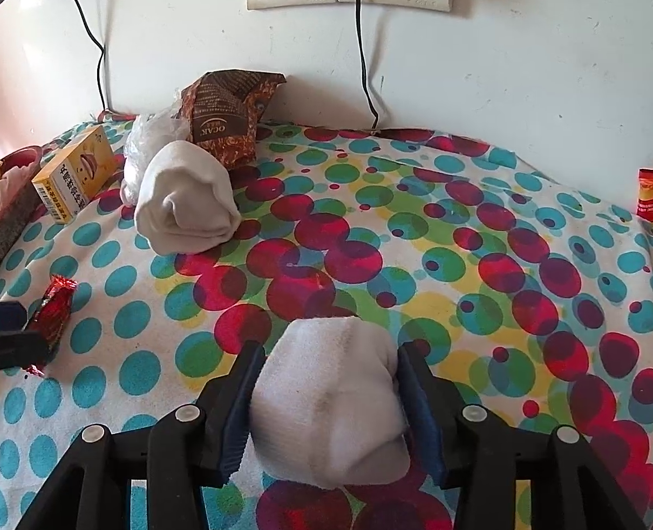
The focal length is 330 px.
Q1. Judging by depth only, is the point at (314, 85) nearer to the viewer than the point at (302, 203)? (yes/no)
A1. no

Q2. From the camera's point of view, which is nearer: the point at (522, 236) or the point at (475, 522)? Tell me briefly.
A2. The point at (475, 522) is in front.

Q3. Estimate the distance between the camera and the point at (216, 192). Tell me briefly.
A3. Its depth is about 17.3 centimetres.

